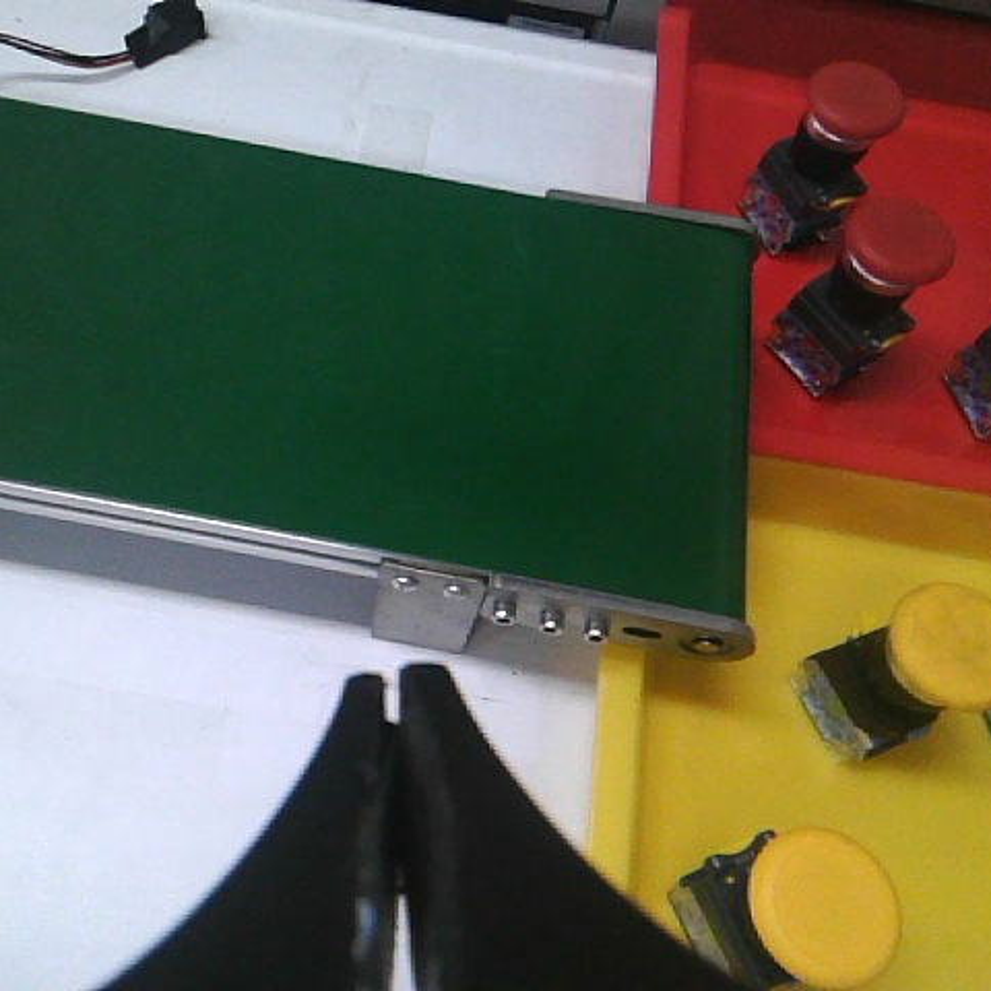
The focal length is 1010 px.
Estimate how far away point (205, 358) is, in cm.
33.2
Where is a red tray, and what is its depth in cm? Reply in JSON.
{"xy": [969, 153], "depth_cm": 48.4}
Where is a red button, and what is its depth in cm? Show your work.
Position in the image: (855, 102)
Endpoints: (810, 102), (903, 102)
Size in pixels = 903 − 810 = 93 px
Physical size ≈ 3.5 cm
Depth = focal length × physical size ÷ size in pixels = 1010 × 3.5 ÷ 93 = 38.0 cm
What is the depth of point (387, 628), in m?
0.351
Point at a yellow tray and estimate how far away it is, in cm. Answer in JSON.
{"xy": [713, 754], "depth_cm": 34.7}
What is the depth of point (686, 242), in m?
0.363
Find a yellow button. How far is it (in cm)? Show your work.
Position in the image: (956, 649)
Endpoints: (948, 706), (966, 589)
Size in pixels = √((966 − 948)² + (706 − 589)²) = 118 px
Physical size ≈ 3.5 cm
Depth = focal length × physical size ÷ size in pixels = 1010 × 3.5 ÷ 118 = 30.0 cm
